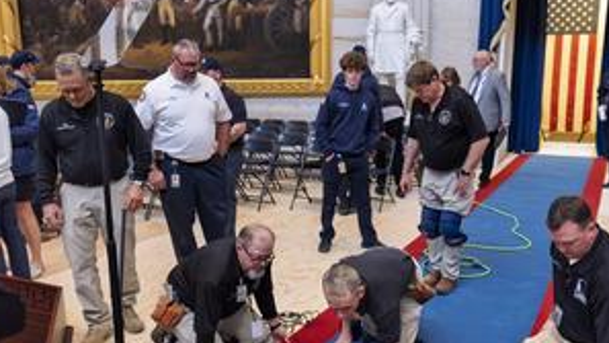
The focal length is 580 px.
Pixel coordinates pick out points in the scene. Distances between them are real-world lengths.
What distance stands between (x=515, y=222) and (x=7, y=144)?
500cm

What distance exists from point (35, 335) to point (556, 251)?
3282mm

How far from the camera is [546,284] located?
16.1ft

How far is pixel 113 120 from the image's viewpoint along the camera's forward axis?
152 inches

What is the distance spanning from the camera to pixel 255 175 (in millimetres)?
7949

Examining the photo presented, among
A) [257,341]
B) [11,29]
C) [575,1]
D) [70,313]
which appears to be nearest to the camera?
[257,341]

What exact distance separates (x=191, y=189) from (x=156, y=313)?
93 centimetres

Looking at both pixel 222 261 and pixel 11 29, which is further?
pixel 11 29

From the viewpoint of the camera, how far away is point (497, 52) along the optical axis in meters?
9.05

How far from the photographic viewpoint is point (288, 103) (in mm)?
9867

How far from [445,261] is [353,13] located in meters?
5.72

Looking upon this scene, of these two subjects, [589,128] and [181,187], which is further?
[589,128]

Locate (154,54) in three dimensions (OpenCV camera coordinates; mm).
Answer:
(-2488, -1966, 9630)

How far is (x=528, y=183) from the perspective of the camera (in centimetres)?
802

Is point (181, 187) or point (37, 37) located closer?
point (181, 187)

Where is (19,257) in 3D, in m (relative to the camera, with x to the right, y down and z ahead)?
(-2.23, 0.66, 4.65)

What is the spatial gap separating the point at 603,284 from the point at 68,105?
3.29m

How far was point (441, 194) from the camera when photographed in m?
4.54

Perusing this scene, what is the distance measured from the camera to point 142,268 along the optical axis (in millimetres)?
5537

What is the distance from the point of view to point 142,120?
4.23m

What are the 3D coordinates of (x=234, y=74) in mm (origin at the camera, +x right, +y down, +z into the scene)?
(-1168, -1642, 9740)

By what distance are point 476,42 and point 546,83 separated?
316cm

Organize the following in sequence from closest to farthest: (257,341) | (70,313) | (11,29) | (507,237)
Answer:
(257,341)
(70,313)
(507,237)
(11,29)
